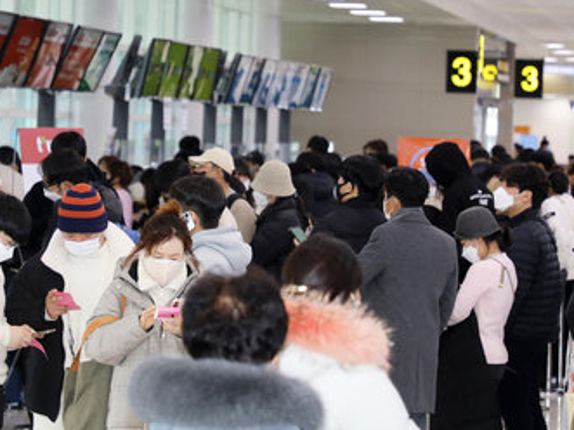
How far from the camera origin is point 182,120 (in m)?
22.8

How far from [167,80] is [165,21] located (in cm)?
480

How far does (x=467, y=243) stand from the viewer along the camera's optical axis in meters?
7.74

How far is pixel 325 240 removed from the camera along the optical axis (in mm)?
4378

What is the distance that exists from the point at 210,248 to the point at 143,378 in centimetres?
296

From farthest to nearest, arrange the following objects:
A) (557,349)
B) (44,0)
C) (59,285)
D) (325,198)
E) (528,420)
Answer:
(44,0) → (557,349) → (325,198) → (528,420) → (59,285)

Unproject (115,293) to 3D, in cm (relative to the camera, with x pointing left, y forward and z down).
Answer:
(62, 558, 28)

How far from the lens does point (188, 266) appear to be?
229 inches

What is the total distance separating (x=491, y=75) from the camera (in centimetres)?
3177

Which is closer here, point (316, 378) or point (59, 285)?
point (316, 378)

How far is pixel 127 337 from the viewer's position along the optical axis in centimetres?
543

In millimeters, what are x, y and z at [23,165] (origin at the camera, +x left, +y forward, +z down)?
(1750, 10309, -328)

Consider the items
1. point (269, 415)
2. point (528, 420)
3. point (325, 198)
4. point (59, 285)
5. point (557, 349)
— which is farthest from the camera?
point (557, 349)

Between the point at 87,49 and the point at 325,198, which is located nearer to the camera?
the point at 325,198

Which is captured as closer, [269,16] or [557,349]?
[557,349]

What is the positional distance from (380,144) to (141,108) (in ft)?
32.8

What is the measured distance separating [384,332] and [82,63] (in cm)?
1183

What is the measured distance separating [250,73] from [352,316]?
19.1m

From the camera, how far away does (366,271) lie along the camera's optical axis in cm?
658

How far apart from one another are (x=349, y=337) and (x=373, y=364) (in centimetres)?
9

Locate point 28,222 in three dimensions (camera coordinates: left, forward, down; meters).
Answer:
(1.05, 6.32, 0.03)

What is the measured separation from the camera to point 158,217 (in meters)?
5.71

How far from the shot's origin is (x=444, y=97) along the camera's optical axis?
94.5 feet
